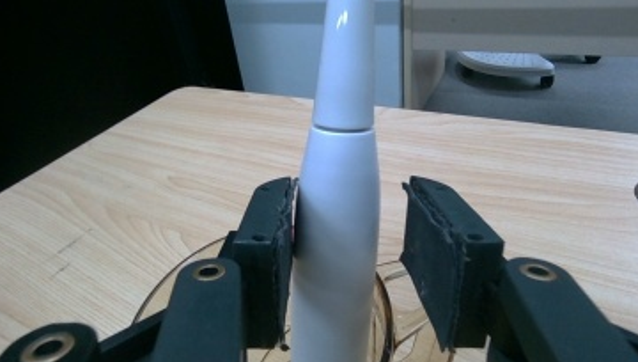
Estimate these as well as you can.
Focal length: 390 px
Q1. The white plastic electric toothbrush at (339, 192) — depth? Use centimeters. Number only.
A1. 9.0

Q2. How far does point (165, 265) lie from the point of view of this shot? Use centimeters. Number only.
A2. 27.2

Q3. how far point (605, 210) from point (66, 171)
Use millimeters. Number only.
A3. 482

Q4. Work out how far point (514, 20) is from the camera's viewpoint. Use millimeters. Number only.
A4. 1099

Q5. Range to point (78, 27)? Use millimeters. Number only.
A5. 1064

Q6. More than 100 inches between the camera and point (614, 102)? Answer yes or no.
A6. No.

